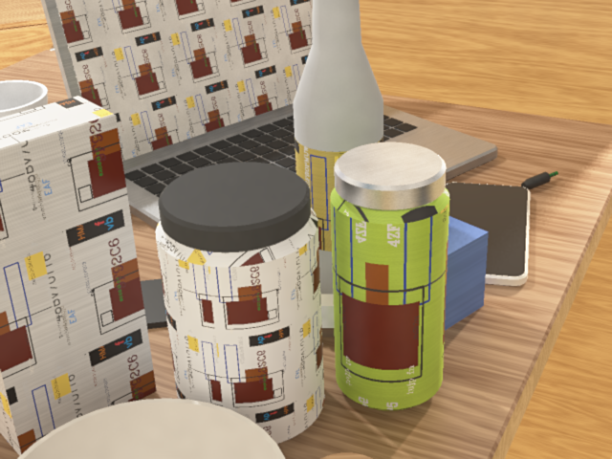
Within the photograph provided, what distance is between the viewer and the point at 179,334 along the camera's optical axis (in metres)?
0.494

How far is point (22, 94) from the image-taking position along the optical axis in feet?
2.620

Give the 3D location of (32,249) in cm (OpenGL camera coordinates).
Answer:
(-14.2, -1.0, -47.6)

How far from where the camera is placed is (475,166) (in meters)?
0.831

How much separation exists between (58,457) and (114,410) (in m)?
0.037

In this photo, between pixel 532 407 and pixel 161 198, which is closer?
pixel 161 198

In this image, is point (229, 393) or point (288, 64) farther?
point (288, 64)

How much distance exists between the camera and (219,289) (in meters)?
0.463

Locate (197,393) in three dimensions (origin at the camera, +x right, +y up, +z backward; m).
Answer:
(-0.060, -0.090, -0.505)

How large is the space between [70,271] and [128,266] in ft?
0.119

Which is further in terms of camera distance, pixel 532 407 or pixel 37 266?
pixel 532 407

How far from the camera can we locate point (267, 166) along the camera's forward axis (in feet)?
1.675

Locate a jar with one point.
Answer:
[244, 293]

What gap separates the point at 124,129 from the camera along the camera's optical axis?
2.709 feet

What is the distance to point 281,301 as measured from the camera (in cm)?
47.4

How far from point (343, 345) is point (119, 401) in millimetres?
140

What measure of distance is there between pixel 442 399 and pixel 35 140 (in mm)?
278

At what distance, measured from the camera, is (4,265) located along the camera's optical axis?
0.469 meters
